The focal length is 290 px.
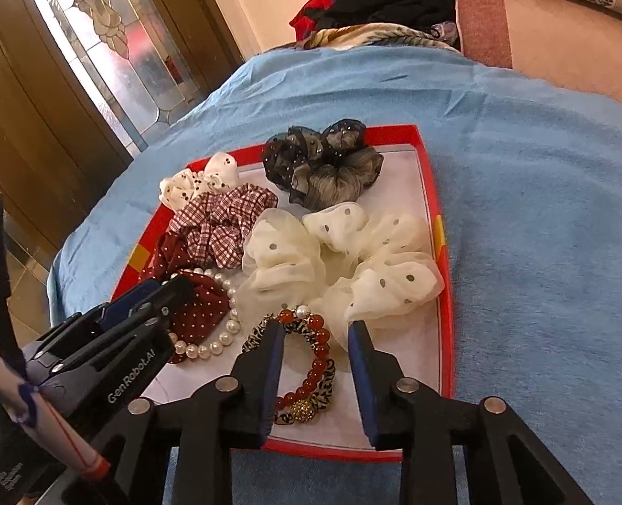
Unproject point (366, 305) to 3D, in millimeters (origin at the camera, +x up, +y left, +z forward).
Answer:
(-26, -27, 139)

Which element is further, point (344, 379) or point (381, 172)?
point (381, 172)

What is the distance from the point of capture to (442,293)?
0.488 ft

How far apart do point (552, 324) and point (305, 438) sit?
16.4cm

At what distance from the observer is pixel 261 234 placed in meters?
0.191

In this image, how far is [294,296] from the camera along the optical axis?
0.543 ft

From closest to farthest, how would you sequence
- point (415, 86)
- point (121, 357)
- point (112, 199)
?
point (121, 357)
point (415, 86)
point (112, 199)

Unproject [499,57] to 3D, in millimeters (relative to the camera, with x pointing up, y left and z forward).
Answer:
(357, -343, 363)

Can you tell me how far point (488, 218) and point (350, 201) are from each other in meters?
0.110

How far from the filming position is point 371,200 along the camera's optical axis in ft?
0.766

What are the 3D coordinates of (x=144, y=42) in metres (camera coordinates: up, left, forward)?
(0.698, 0.559, 0.670)

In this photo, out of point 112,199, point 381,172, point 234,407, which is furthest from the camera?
point 112,199

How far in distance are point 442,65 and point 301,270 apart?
0.456 m

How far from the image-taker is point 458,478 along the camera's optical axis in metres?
0.097

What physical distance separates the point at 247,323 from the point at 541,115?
37.3 cm

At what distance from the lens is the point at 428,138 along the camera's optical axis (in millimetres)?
273

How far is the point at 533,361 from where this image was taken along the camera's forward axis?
12.5 centimetres

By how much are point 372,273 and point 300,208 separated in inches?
4.17

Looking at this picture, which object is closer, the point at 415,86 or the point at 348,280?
the point at 348,280

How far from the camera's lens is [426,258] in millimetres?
154

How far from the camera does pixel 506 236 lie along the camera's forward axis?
180 millimetres

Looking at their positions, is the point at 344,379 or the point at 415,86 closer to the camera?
the point at 344,379

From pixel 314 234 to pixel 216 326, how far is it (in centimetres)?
9.4
